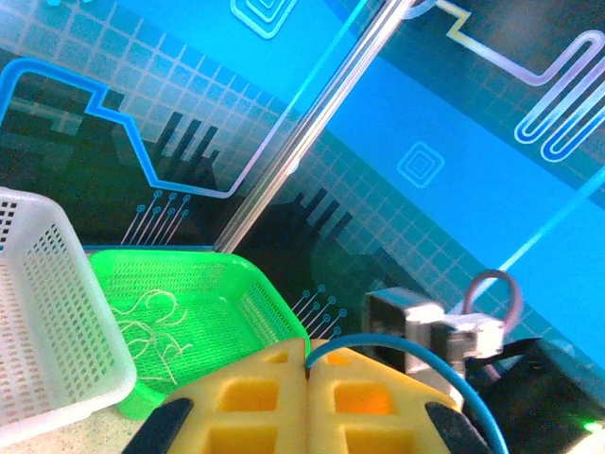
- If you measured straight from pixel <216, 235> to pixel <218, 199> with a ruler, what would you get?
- 5.1 in
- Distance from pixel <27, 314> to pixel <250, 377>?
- 22.1 in
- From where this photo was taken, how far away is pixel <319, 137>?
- 33.9 in
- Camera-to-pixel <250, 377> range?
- 2.8 in
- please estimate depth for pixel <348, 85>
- 31.9 in
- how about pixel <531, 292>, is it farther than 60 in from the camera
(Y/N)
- N
